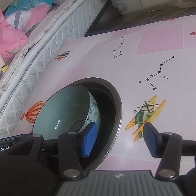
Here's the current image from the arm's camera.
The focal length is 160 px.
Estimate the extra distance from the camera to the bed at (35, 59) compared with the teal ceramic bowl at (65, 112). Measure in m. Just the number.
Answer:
0.488
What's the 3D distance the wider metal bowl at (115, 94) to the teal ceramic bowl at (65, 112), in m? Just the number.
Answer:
0.095
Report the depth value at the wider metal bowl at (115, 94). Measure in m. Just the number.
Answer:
0.210
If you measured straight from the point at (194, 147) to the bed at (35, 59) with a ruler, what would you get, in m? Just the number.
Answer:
0.796
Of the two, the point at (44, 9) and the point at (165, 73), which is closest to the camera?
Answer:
point at (165, 73)
